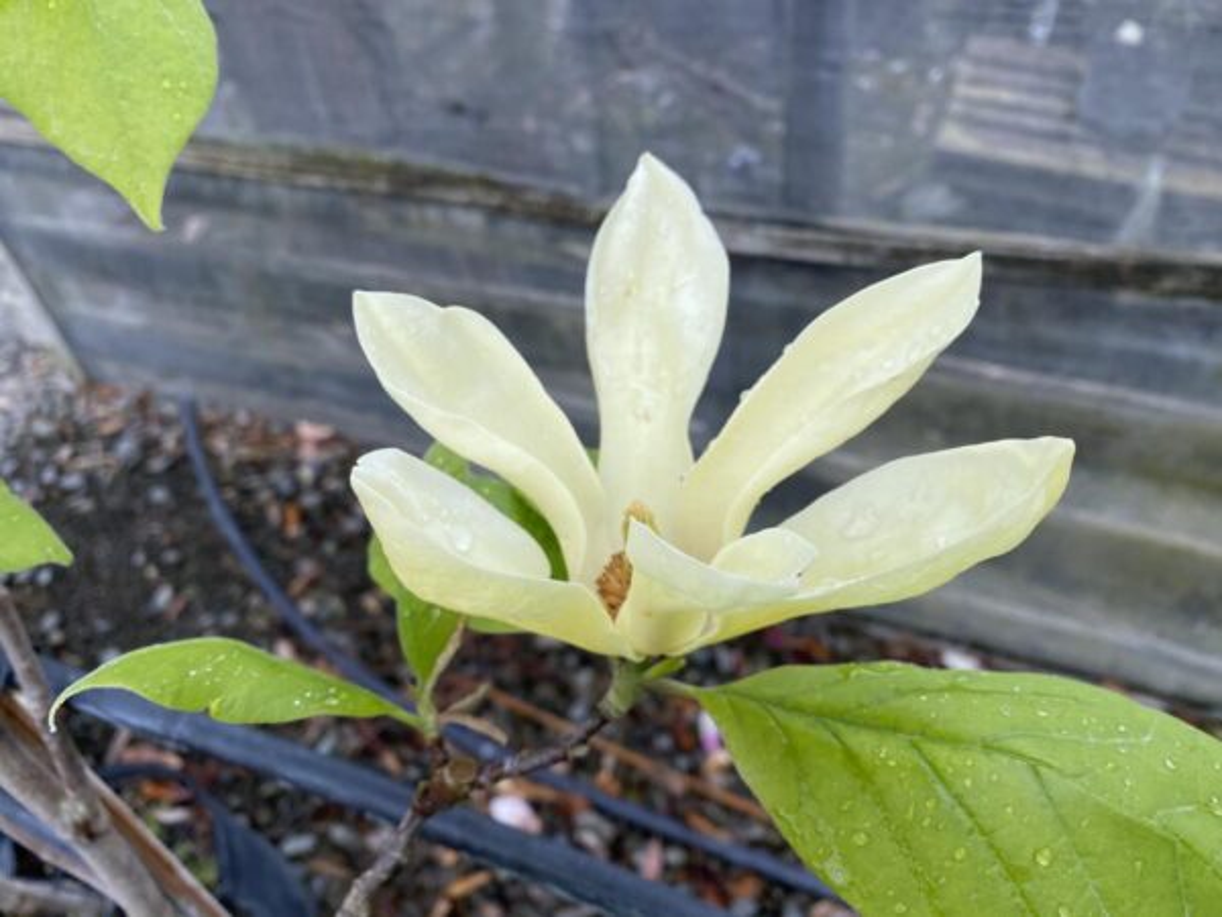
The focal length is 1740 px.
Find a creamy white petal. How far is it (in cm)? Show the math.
Position in the image: (652, 335)
Opposite edges: (616, 526), (660, 164)
Span in pixels = sqrt((660 - 616)**2 + (526 - 164)**2) = 365 px
Physical span ~ 7.8 cm
Depth = focal length * physical span / span in pixels = 1740 * 7.8 / 365 = 37.2 cm
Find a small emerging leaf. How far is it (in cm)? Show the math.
Position in the image: (235, 683)
Opposite edges: (68, 687), (418, 720)
Span in pixels = sqrt((418 - 68)**2 + (720 - 687)**2) = 352 px
Physical span ~ 6.8 cm
Depth = focal length * physical span / span in pixels = 1740 * 6.8 / 352 = 33.6 cm
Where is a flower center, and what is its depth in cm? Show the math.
Position in the image: (622, 563)
Opposite edges: (607, 612), (640, 502)
Span in pixels = sqrt((640 - 607)**2 + (612 - 502)**2) = 115 px
Physical span ~ 2.4 cm
Depth = focal length * physical span / span in pixels = 1740 * 2.4 / 115 = 36.3 cm
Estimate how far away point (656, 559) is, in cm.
29.7
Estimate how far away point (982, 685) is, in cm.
32.7
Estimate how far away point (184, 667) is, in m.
0.333
